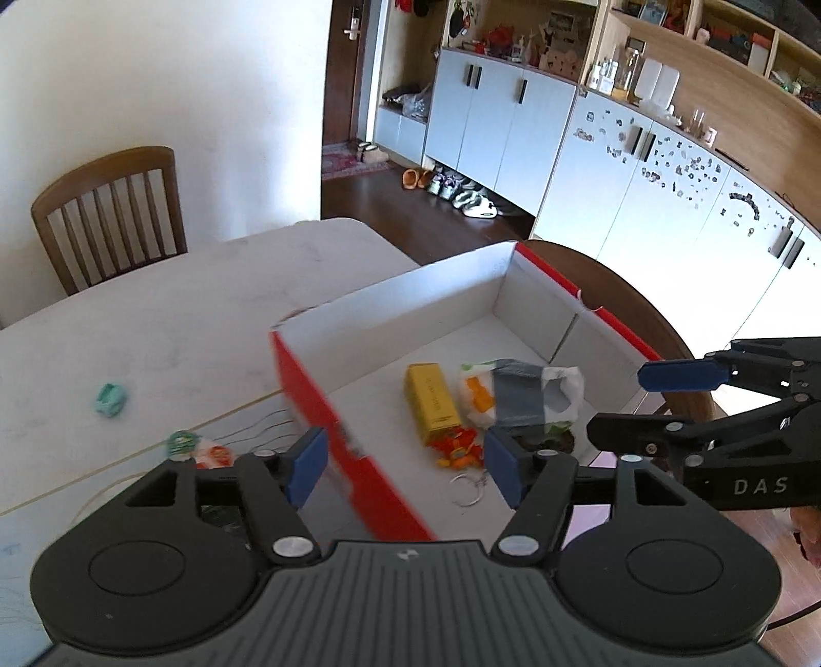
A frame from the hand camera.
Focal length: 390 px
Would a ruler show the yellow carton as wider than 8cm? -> No
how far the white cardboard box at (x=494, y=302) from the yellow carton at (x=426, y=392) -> Around 17.9cm
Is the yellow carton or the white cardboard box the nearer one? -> The yellow carton
